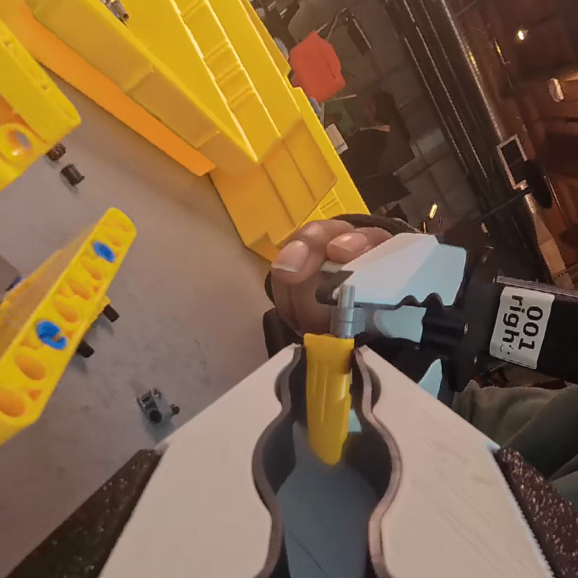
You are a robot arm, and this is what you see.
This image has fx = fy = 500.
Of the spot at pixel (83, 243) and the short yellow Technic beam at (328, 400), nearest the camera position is the spot at pixel (83, 243).
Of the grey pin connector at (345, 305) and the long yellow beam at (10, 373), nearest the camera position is the long yellow beam.
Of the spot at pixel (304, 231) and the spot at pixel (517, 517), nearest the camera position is the spot at pixel (517, 517).
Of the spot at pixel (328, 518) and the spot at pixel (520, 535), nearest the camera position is the spot at pixel (520, 535).
